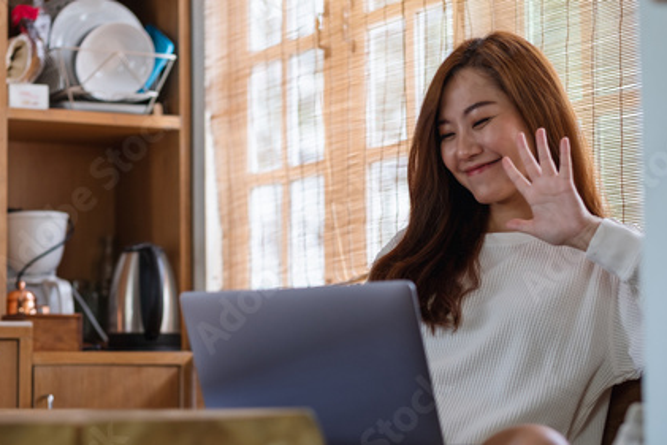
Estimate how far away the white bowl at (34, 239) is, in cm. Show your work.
Opposite edges: (38, 210), (38, 276)
Actual size ~ 17.8 cm
Size in the image = 276 - 210 = 66 px
Focal length ~ 1080 px
Depth = focal length * actual size / size in the image = 1080 * 17.8 / 66 = 291.3 cm
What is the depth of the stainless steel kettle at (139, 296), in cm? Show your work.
Opposite edges: (143, 242), (143, 349)
Actual size ~ 27.7 cm
Size in the image = 349 - 242 = 107 px
Depth = focal length * actual size / size in the image = 1080 * 27.7 / 107 = 279.6 cm
